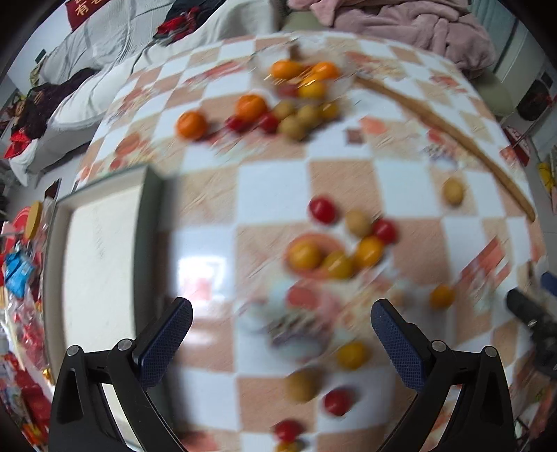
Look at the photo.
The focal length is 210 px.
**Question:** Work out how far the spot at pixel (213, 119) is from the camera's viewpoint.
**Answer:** 24.1 centimetres

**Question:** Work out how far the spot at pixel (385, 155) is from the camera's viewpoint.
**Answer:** 20.5 centimetres

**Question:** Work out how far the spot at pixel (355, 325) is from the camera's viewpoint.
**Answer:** 15.5 centimetres

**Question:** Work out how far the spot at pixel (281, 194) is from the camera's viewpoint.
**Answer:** 19.7 centimetres

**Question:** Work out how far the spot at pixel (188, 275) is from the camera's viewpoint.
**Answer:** 17.8 centimetres

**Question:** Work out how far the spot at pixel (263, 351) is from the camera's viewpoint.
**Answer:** 15.3 centimetres

